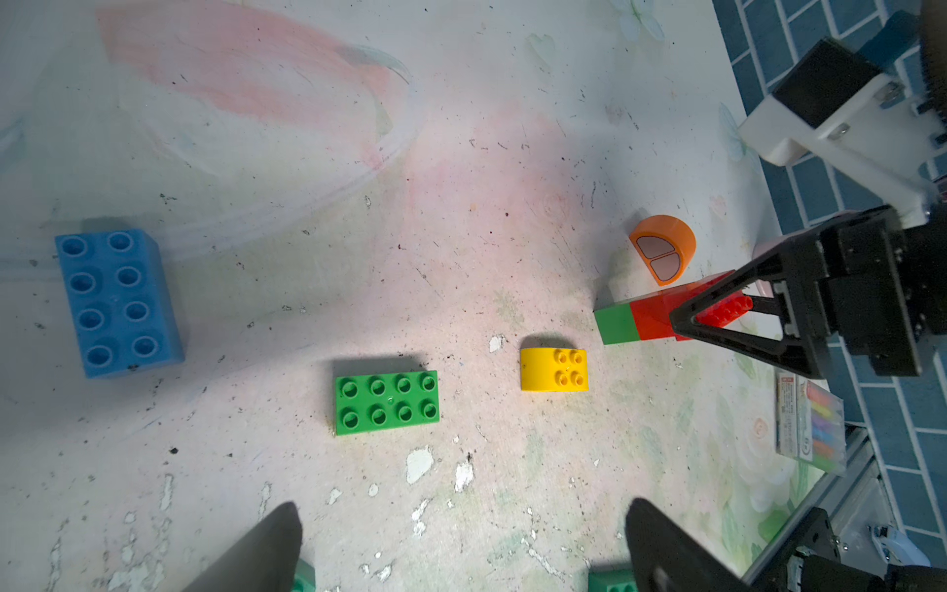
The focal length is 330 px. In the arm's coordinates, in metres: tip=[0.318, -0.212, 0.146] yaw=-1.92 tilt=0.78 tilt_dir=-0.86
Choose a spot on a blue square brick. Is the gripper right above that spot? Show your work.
Blue square brick: at (110, 264)
Spot straight below the gripper: (371, 438)
Error right in the image ≈ -0.130 m
Error up in the image ≈ 0.086 m
Image right, in the arm's axes = (cos(yaw), sin(yaw)) = (cos(-1.92), sin(-1.92)) = (-0.342, -0.940)
Image up, in the arm's axes = (-sin(yaw), cos(yaw)) = (0.940, -0.342)
Move = error right · image right + error up · image up = -0.130 · (-0.342, -0.940) + 0.086 · (0.940, -0.342) = (0.125, 0.093) m
Goal = tip + move = (0.318, -0.212) + (0.125, 0.093) = (0.443, -0.119) m
Distance to move = √(0.125² + 0.093²) = 0.156 m
Lined up (within 0.02 m)? 0.156 ≥ 0.02, so no
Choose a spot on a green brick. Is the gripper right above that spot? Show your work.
Green brick: at (380, 401)
Spot straight below the gripper: (371, 438)
Error right in the image ≈ -0.001 m
Error up in the image ≈ 0.022 m
Image right, in the arm's axes = (cos(yaw), sin(yaw)) = (cos(-1.92), sin(-1.92)) = (-0.342, -0.940)
Image up, in the arm's axes = (-sin(yaw), cos(yaw)) = (0.940, -0.342)
Move = error right · image right + error up · image up = -0.001 · (-0.342, -0.940) + 0.022 · (0.940, -0.342) = (0.021, -0.007) m
Goal = tip + move = (0.318, -0.212) + (0.021, -0.007) = (0.339, -0.219) m
Distance to move = √(0.021² + (-0.007)²) = 0.022 m
Lined up (within 0.02 m)? 0.022 ≥ 0.02, so no
